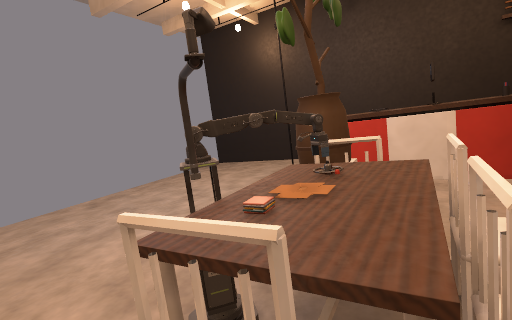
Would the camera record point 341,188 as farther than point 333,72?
No

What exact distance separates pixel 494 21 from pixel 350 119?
343.7 centimetres

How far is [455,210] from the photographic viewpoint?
1.275m

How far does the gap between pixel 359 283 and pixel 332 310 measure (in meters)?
0.822

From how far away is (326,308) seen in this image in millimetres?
1218

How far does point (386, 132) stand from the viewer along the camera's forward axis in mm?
3941

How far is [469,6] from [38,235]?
7852 millimetres

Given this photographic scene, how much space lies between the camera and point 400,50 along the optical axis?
18.628ft

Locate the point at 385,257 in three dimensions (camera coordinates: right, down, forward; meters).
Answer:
(0.284, 0.214, 0.603)

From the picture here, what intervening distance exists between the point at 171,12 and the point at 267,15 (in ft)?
7.662

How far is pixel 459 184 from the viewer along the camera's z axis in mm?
1070

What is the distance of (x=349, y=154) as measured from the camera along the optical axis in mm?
2468

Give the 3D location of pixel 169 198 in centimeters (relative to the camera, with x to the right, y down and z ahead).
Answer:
(-147.2, 65.5, 468.2)

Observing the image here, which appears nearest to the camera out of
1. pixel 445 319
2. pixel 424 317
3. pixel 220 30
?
pixel 445 319

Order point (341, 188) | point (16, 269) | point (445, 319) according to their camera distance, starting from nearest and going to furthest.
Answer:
point (445, 319) < point (341, 188) < point (16, 269)

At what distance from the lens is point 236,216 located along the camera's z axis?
1.006m

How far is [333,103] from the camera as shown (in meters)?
2.376

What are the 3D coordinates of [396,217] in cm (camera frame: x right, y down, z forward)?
(41.3, 16.9, 80.9)

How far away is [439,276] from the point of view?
1.686ft

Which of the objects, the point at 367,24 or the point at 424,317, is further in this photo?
the point at 367,24

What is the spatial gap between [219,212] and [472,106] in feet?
12.640

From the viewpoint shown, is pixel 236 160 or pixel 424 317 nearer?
pixel 424 317

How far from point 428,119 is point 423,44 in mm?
2723
